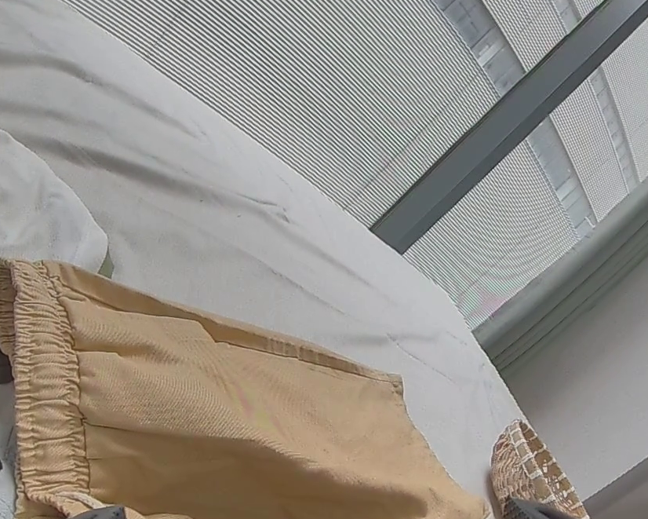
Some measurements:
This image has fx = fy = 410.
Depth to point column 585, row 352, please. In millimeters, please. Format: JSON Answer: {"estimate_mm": 1793}
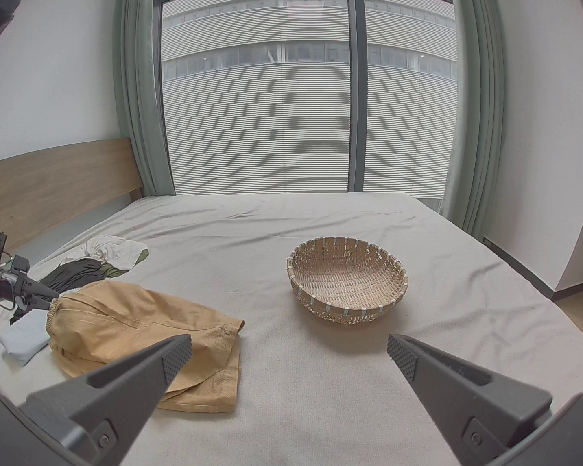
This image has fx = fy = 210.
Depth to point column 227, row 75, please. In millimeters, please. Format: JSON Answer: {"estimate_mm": 1211}
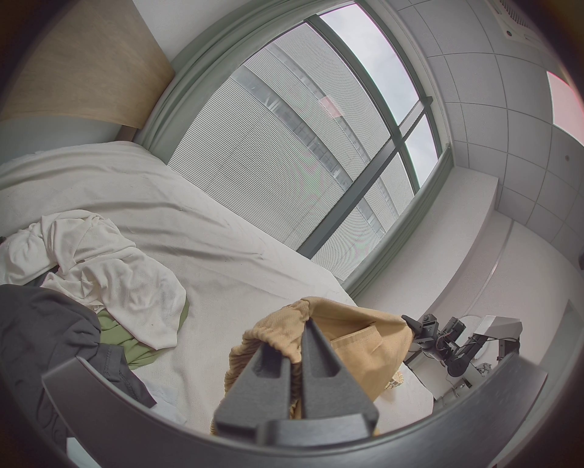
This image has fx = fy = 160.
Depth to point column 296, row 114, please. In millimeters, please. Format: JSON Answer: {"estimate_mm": 1006}
